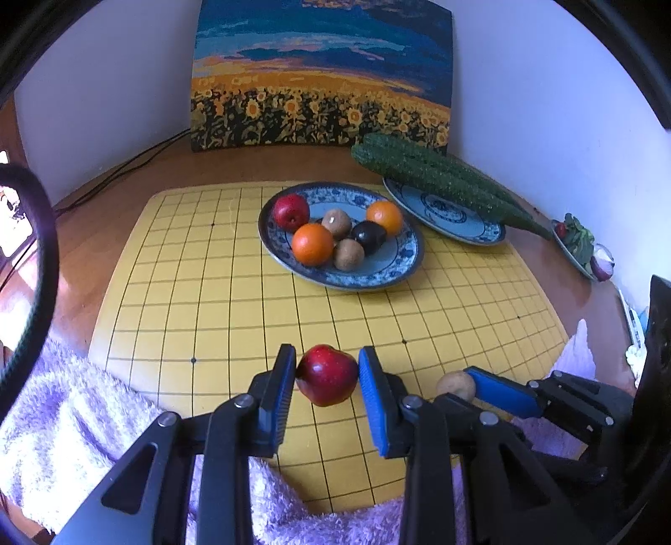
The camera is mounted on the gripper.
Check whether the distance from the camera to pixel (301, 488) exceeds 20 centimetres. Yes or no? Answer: no
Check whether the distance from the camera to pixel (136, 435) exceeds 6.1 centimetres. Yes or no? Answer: yes
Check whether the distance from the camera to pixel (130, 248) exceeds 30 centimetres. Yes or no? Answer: no
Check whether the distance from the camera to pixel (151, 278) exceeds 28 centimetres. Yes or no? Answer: no
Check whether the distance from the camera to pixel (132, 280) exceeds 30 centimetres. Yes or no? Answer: no
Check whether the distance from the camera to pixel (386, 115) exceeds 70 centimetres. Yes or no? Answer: no
